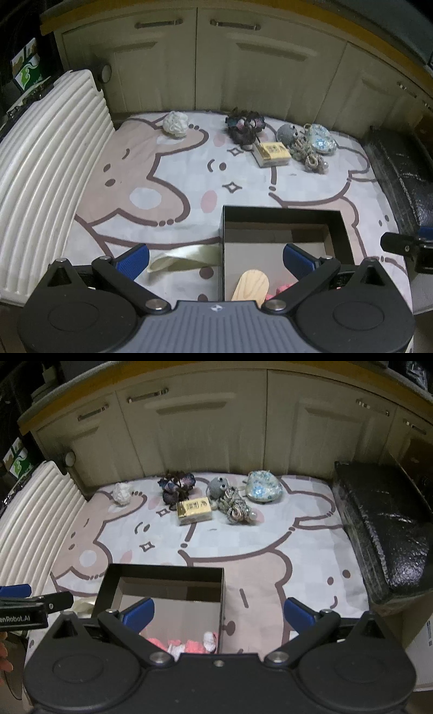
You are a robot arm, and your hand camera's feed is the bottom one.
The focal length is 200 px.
The nearer to the camera, of the gold box at [193, 510] and the black open box at [162, 572], is the black open box.
From where the picture was taken, the grey knitted toy at [218, 486] is about 43.6 centimetres away.
Between the black foil-covered block at [384, 529] and the white fluffy ball at [122, 492], the object deeper in the scene is the white fluffy ball.
The floral pouch at [263, 490] is at a depth of 43.8 centimetres.
